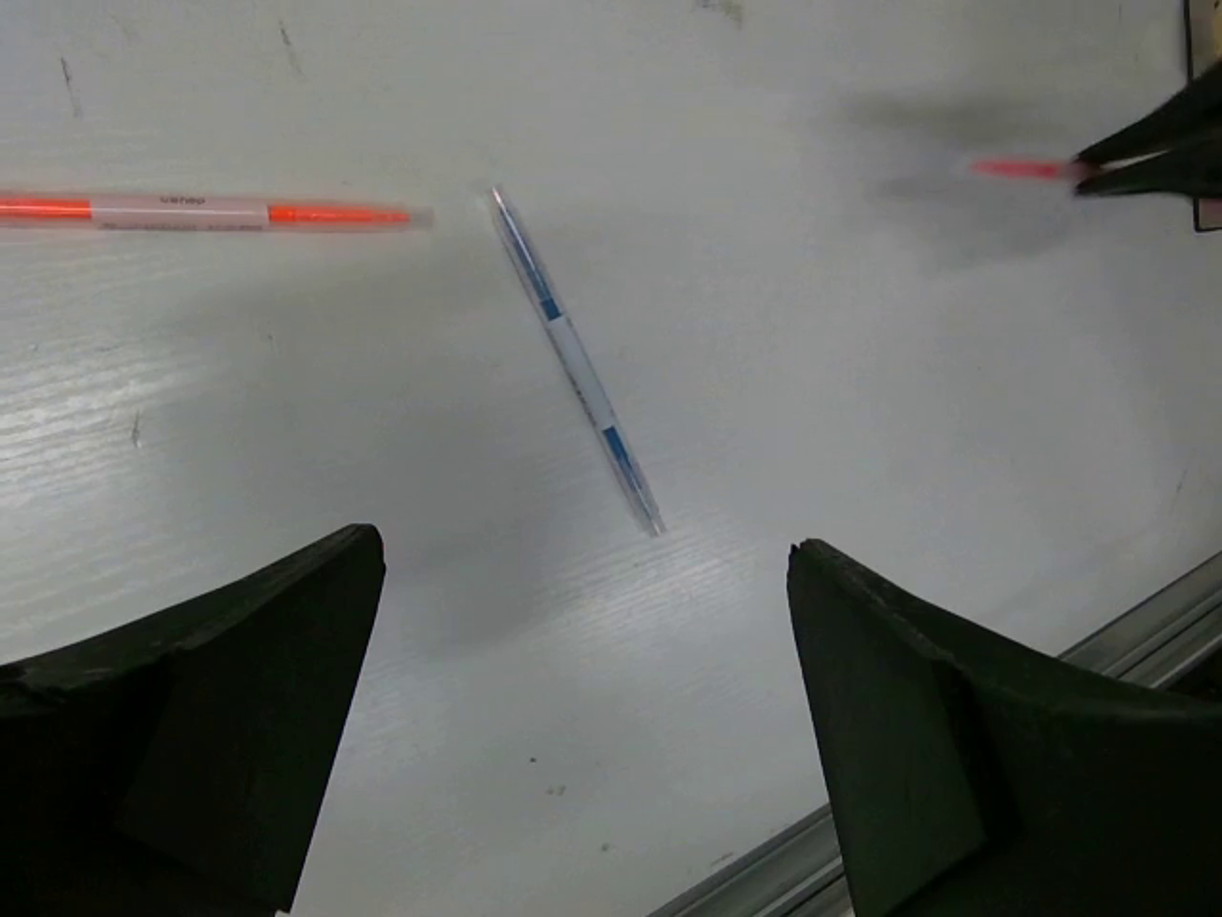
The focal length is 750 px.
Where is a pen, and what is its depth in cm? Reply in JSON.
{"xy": [575, 362], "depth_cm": 29.5}
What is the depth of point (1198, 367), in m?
0.506
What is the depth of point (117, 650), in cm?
8.4
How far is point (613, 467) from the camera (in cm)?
31.2
